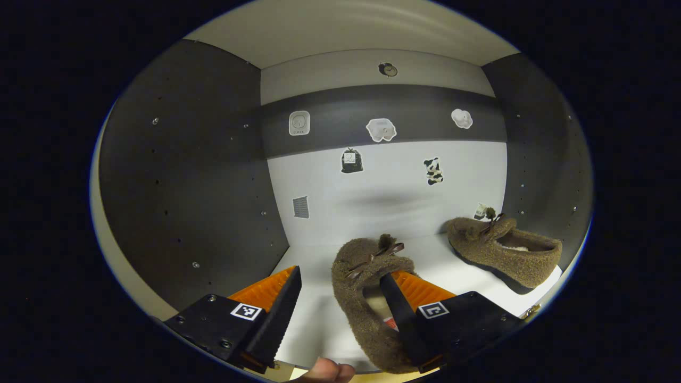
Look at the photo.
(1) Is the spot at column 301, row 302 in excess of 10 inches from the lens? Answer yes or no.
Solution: no
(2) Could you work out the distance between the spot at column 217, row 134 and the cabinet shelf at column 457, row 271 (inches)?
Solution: 15.2
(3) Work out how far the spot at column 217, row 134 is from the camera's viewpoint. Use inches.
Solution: 6.1
